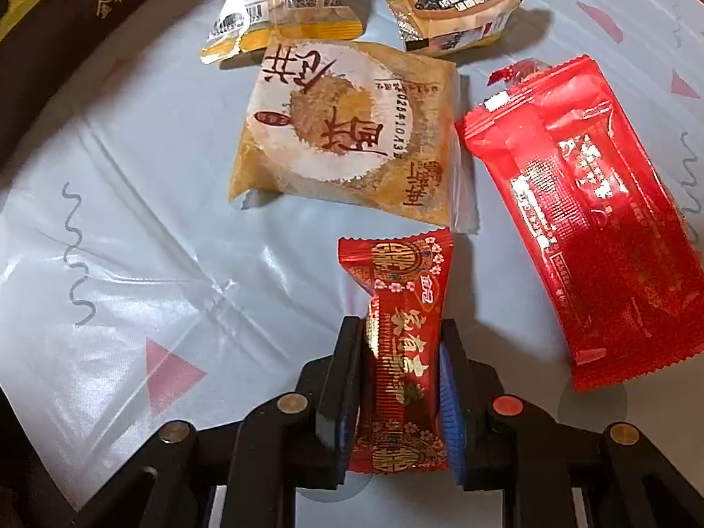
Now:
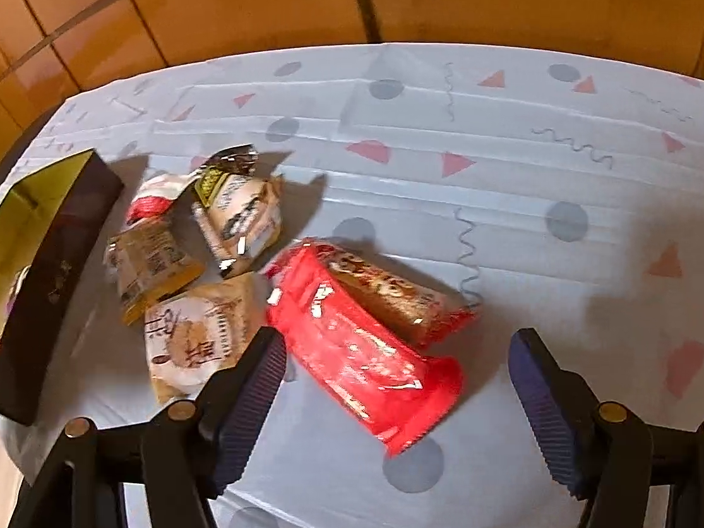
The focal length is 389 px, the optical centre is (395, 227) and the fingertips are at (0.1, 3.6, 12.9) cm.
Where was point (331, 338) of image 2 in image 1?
[589, 196]
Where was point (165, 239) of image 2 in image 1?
out of view
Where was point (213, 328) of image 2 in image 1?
[386, 107]
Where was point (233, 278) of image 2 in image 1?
[429, 57]
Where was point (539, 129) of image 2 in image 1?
out of view
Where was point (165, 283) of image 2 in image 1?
[303, 26]
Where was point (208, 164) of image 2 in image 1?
out of view
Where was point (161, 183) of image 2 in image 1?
out of view
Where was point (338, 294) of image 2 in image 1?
[624, 136]
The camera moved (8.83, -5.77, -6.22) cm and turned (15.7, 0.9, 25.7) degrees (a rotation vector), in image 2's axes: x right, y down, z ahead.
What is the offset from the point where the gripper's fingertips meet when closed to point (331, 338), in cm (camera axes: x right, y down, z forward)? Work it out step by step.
Match in image 1: (589, 196)
Lens distortion: large, but it mostly cancels out here
With the camera's turn undone = (589, 196) rotated by (-15.7, -0.9, -25.7) degrees = (570, 221)
Disparity in x = 570 - 331 = 239 px
Pixels from centre = 570 - 395 = 175 px
Depth = (focal length × move right - pixels from centre × move ahead) / disparity = (389 × 8.83 - 175 × (-6.22)) / 239 = (3434.87 - (-1088.5)) / 239 = 4523.37 / 239 = 18.9 cm
Right of the camera ≈ -3.3 cm
Down from the camera ≈ 5.6 cm
From the fingertips = (right, down, depth) - fingertips = (-3.3, 5.6, 18.9) - (0.1, 3.6, 12.9) = (-3.4, 2.0, 6.0) cm
Between the fingers? no
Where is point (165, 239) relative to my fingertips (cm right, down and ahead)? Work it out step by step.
Match in image 1: out of view, so can't triangulate
Depth by eye ≈ 24.0 cm
Right of the camera ≈ -16.3 cm
Down from the camera ≈ 0.8 cm
From the fingertips = (right, down, depth) - fingertips = (-16.3, 0.8, 24.0) - (0.1, 3.6, 12.9) = (-16.4, -2.8, 11.1) cm
Between the fingers? no
